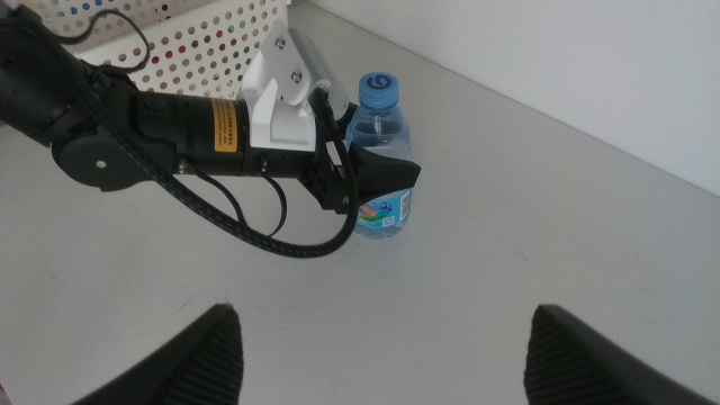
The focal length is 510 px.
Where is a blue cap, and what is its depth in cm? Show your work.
Pixel: (378, 82)
Edges: (359, 91), (398, 91)
Size in pixels = 398 − 359 = 39 px
Real size ≈ 3.1 cm
Depth = focal length × real size / size in pixels = 510 × 3.1 / 39 = 40.5 cm
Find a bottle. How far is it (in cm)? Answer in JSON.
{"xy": [378, 129], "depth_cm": 41.7}
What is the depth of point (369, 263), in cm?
49.5
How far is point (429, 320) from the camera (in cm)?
45.3
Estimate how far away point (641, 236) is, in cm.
51.6
